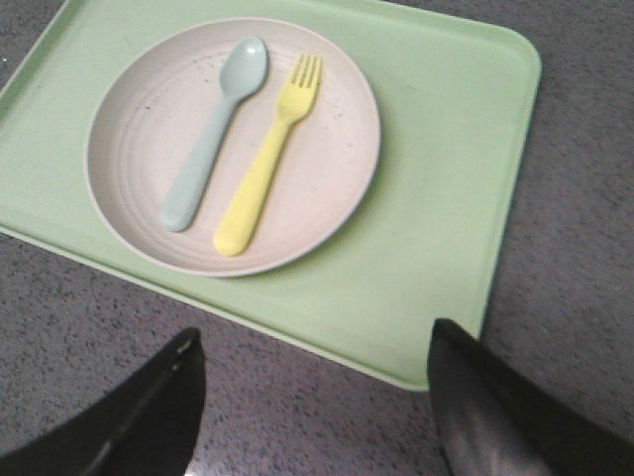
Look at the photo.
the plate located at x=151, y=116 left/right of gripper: left
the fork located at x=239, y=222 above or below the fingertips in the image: above
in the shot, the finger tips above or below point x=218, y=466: above
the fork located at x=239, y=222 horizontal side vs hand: left
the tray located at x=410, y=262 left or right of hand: right
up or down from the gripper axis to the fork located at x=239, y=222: down
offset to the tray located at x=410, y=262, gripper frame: 56 mm right, then 57 mm down, then 181 mm forward
